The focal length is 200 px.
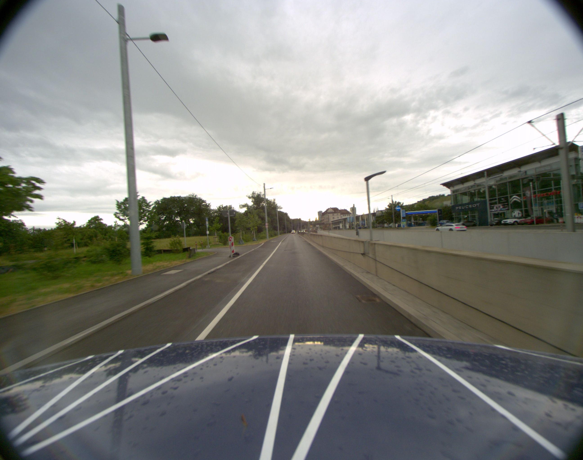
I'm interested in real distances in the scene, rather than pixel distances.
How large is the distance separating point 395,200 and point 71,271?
272 feet

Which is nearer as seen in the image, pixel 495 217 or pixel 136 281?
pixel 136 281

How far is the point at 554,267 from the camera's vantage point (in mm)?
9196

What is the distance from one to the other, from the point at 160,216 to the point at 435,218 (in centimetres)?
6545

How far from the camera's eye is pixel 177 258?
13.9 meters

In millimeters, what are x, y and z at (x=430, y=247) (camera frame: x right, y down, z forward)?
(11784, 1301, 17535)

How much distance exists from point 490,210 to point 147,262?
56157mm

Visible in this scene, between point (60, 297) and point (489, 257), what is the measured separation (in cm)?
1950

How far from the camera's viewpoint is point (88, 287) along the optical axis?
6975 millimetres

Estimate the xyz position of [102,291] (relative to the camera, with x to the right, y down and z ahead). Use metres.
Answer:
(-5.68, 1.78, 6.11)

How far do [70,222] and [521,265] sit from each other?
4434 cm

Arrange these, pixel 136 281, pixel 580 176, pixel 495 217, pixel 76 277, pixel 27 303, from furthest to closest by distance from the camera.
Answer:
pixel 495 217 > pixel 580 176 > pixel 76 277 > pixel 136 281 > pixel 27 303

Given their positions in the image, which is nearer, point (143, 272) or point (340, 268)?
point (340, 268)

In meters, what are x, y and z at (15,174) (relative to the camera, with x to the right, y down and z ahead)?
(-12.65, -2.62, 9.35)

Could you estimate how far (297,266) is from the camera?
9605mm

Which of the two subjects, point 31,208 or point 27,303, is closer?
point 27,303

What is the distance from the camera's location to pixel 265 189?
40.0 m

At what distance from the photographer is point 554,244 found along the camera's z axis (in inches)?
360

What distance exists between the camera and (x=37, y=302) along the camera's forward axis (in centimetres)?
543

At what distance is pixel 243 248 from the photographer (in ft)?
69.5

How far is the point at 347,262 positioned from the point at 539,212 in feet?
162

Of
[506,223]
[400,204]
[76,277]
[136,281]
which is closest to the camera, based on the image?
[136,281]

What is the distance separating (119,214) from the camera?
14.6m
